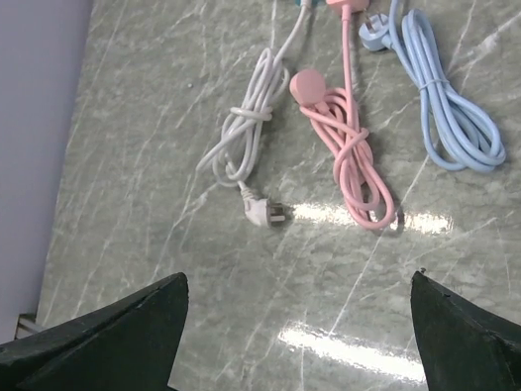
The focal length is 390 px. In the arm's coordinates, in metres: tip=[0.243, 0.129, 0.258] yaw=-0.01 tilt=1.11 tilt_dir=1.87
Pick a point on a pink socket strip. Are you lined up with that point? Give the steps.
Pink socket strip: at (330, 109)
Spot straight below the gripper: (448, 290)
Gap right in the picture ≈ -0.115 m
Gap up in the picture ≈ 0.200 m
Picture right, in the arm's axes = (cos(yaw), sin(yaw)) = (cos(-0.01), sin(-0.01)) = (1.000, -0.010)
Picture up, in the arm's axes = (-sin(yaw), cos(yaw)) = (0.010, 1.000)
Move = gap right * picture right + gap up * picture up = -0.115 * (1.000, -0.010) + 0.200 * (0.010, 1.000) = (-0.113, 0.201) m
Goal = tip + move = (0.243, 0.129) + (-0.113, 0.201) = (0.130, 0.330) m
Distance to move = sqrt((-0.113)^2 + 0.201^2) = 0.231 m
Lined up (within 0.02 m)? 0.231 >= 0.02, so no
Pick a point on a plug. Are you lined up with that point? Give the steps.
Plug: at (374, 30)
Spot straight below the gripper: (448, 290)
Gap right in the picture ≈ -0.055 m
Gap up in the picture ≈ 0.266 m
Picture right, in the arm's axes = (cos(yaw), sin(yaw)) = (cos(-0.01), sin(-0.01)) = (1.000, -0.010)
Picture up, in the arm's axes = (-sin(yaw), cos(yaw)) = (0.010, 1.000)
Move = gap right * picture right + gap up * picture up = -0.055 * (1.000, -0.010) + 0.266 * (0.010, 1.000) = (-0.052, 0.267) m
Goal = tip + move = (0.243, 0.129) + (-0.052, 0.267) = (0.191, 0.396) m
Distance to move = sqrt((-0.052)^2 + 0.267^2) = 0.272 m
Lined up (within 0.02 m)? 0.272 >= 0.02, so no
